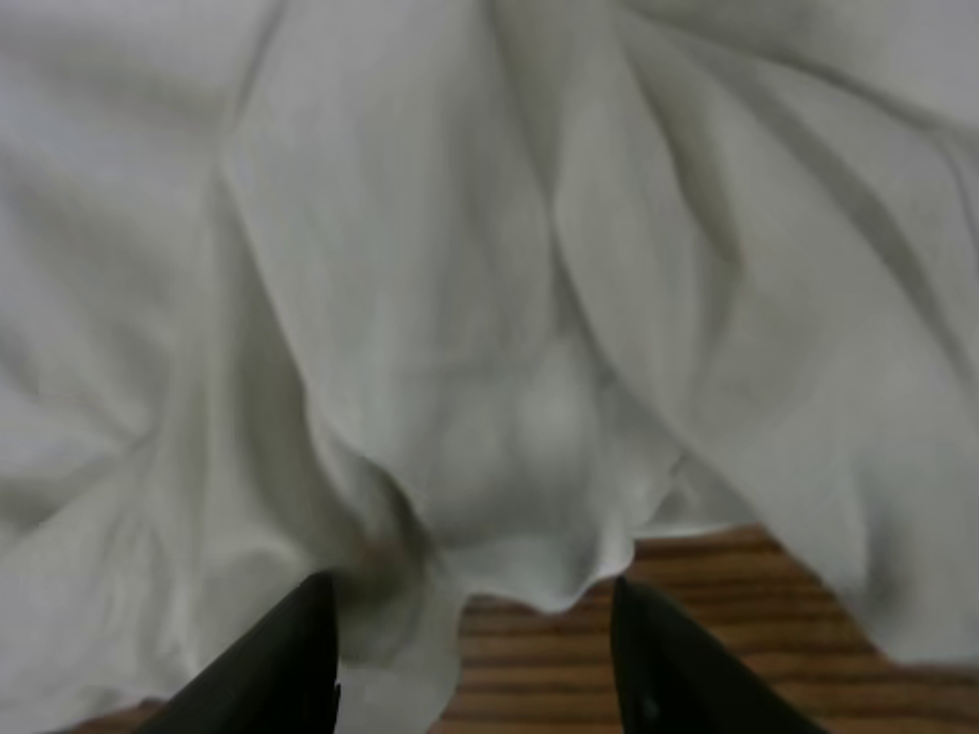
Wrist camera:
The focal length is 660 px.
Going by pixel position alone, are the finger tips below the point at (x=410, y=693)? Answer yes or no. no
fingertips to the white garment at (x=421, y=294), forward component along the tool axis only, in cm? around 2.9 cm
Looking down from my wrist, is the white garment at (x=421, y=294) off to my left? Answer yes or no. yes
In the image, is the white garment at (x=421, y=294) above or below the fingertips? above
